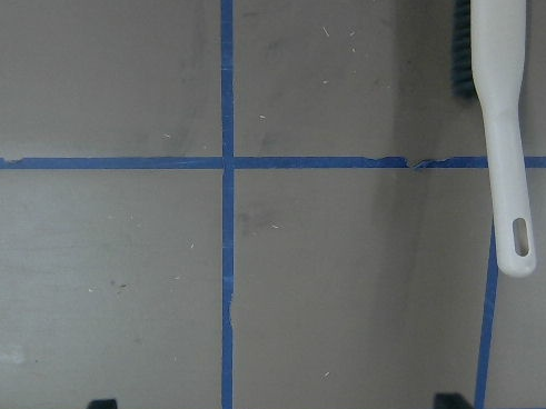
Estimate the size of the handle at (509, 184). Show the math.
Actual span ~ 12.1 cm
Opposite edges: (502, 112), (518, 276)
Span in the image = sqrt((518 - 502)**2 + (276 - 112)**2) = 165 px
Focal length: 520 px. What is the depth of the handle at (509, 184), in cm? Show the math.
Depth = focal length * actual span / span in the image = 520 * 12.1 / 165 = 38.1 cm
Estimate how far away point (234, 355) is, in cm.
47.3
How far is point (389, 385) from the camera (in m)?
0.482
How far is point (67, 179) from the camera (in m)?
0.439
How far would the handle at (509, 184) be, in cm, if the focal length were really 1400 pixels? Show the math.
Depth = focal length * actual span / span in the image = 1400 * 12.1 / 165 = 102.7 cm
